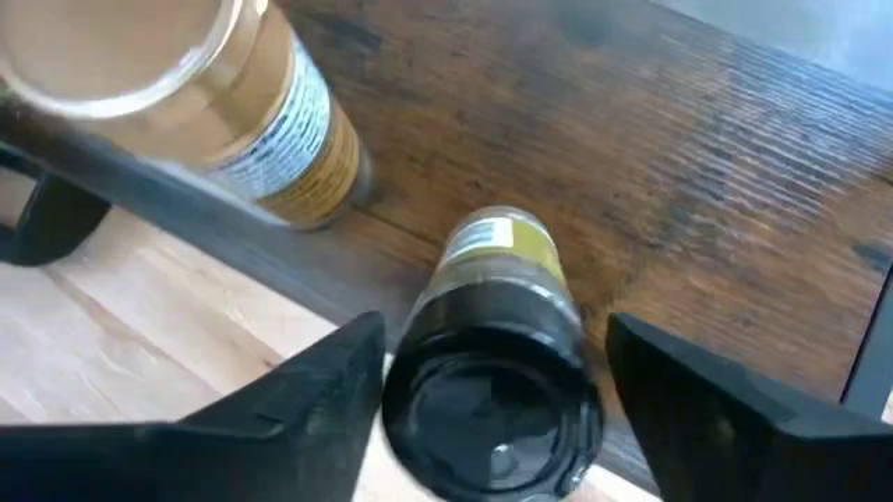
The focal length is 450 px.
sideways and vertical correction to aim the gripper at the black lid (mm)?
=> left by 4 mm, down by 0 mm
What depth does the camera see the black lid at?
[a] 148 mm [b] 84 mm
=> [b]
